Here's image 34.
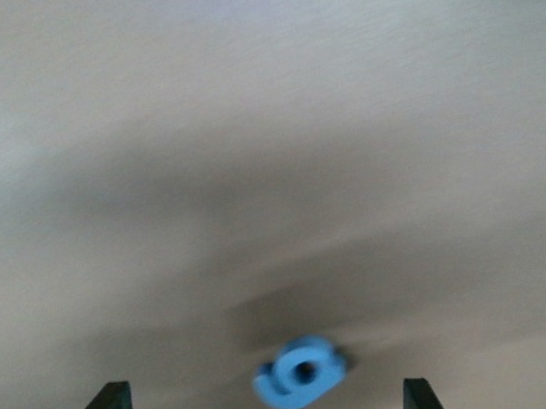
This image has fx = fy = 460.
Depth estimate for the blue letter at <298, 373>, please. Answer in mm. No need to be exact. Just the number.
182
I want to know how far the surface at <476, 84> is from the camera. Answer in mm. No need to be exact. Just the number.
153
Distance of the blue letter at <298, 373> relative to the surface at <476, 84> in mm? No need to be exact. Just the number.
127
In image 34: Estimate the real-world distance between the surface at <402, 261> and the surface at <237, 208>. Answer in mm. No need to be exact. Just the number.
65
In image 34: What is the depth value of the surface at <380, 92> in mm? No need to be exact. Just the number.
156
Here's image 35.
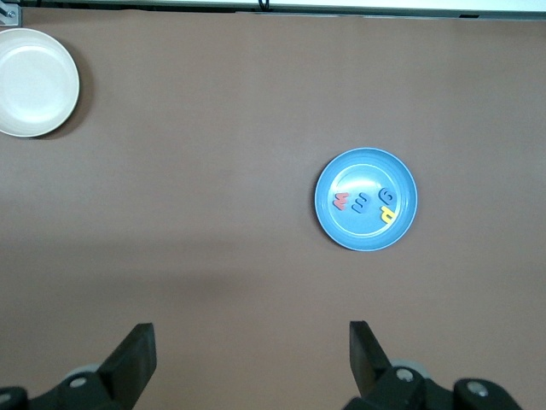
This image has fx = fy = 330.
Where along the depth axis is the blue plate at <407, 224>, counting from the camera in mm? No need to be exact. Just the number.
628
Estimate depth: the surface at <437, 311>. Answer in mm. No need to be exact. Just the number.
658
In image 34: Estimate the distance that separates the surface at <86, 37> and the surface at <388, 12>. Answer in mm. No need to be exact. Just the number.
101
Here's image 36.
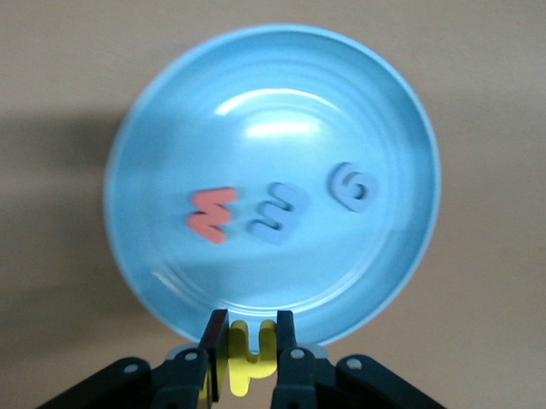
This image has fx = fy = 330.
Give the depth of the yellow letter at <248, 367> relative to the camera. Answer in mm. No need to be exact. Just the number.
143
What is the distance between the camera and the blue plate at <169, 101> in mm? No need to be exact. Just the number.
171
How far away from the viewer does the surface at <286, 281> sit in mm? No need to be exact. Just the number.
224
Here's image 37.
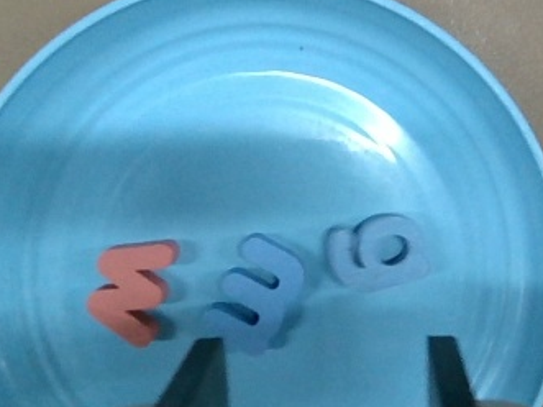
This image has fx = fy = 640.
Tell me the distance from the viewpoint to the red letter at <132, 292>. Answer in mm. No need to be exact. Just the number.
221
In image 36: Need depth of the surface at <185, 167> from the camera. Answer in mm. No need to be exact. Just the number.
192
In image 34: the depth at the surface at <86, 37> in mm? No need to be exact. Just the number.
159
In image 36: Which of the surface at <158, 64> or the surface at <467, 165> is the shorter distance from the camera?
surface at <158, 64>
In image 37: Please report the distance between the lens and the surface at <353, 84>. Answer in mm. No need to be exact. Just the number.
209
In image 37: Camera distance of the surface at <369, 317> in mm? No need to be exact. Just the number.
221
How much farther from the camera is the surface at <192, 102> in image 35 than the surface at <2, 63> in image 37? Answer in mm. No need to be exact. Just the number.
411
